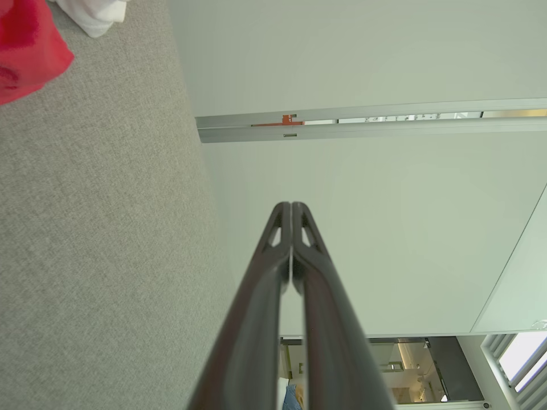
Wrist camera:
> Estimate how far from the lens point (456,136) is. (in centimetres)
70.9 centimetres
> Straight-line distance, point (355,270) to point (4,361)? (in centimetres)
97.5 centimetres
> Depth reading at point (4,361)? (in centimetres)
14.0 centimetres
